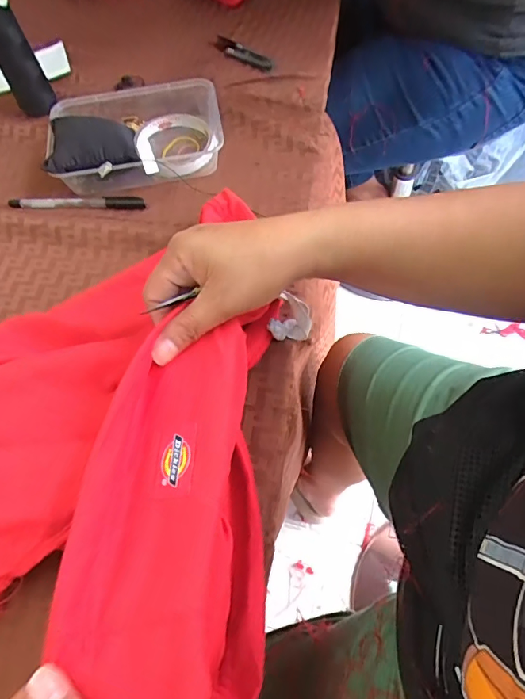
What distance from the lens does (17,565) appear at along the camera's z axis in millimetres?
254

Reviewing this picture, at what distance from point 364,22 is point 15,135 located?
601mm

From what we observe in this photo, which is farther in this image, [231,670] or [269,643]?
[269,643]

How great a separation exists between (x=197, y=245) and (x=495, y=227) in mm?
178

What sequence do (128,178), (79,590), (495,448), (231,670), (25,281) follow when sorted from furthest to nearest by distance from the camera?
(128,178) → (25,281) → (495,448) → (231,670) → (79,590)

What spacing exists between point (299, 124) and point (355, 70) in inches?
10.36

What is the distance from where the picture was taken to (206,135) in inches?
19.24

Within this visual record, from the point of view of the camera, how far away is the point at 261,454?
1.033 ft

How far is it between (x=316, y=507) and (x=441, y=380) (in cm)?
49.0

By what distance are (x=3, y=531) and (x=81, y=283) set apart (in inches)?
9.09

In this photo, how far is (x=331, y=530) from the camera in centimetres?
91.3

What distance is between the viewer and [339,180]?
1.788 feet

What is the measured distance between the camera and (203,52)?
583 millimetres

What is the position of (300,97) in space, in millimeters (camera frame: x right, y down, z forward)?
(45, -292, 527)

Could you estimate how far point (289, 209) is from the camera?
1.464 feet

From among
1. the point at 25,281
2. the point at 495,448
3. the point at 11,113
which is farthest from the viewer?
the point at 11,113

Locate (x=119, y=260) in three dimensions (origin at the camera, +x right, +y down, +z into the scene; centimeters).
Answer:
(-13.4, -8.3, 42.4)

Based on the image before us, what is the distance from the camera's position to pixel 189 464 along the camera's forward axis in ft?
0.780

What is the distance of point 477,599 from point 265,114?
48.2cm

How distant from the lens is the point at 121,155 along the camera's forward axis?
17.08 inches

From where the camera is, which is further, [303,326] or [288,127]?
[288,127]

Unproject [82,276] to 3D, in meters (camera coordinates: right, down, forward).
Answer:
(-0.165, -0.067, 0.416)

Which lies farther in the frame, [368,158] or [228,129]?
[368,158]
